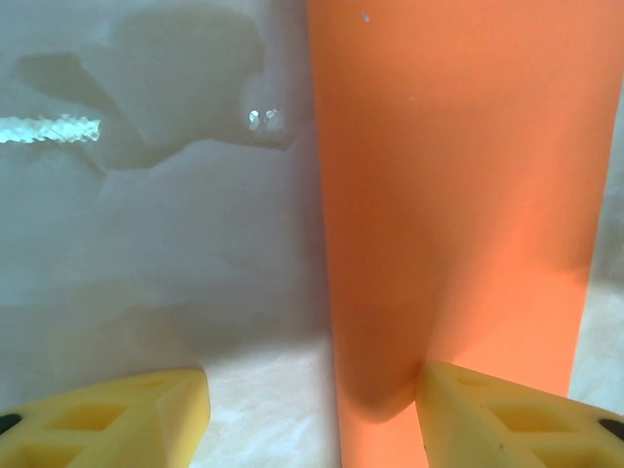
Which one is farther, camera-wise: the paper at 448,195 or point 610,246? point 610,246
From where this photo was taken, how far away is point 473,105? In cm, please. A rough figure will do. 8
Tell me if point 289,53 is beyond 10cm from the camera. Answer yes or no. no
